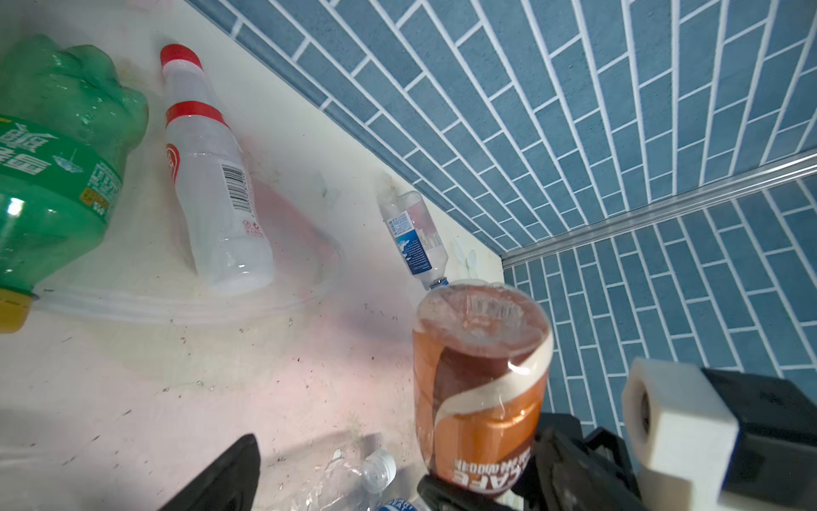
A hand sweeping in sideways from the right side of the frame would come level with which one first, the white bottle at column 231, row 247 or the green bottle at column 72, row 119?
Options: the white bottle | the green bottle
the white bottle
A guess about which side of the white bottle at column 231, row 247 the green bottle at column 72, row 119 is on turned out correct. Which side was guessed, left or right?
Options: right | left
left
